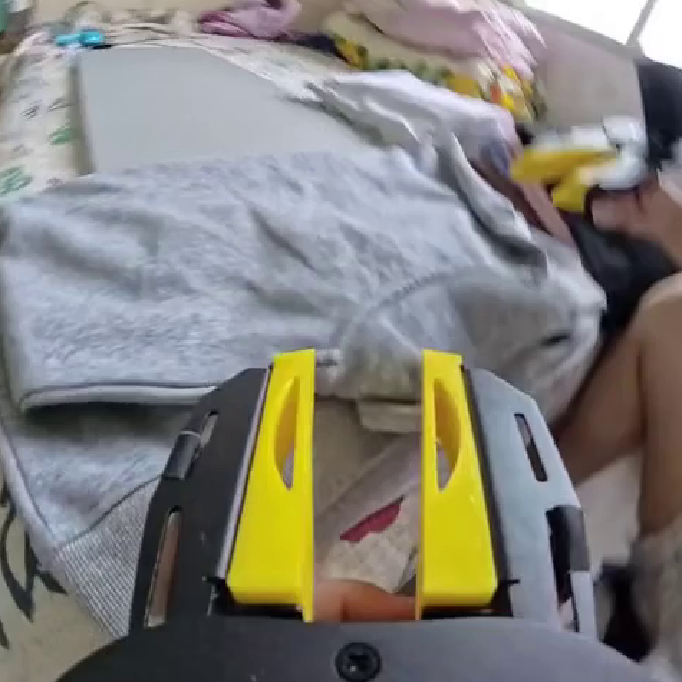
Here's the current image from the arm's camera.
Of the spot at (109, 75) and the spot at (490, 19), the one with the larger depth is the spot at (490, 19).
The actual distance between the spot at (210, 104) and the spot at (490, 19) is close to 1.50 meters.
From the lens, the spot at (318, 29) is about 2.41 meters away.
The camera is separated from the spot at (415, 27) by 1.66 meters.
The camera is separated from the spot at (464, 79) by 1.55 meters.
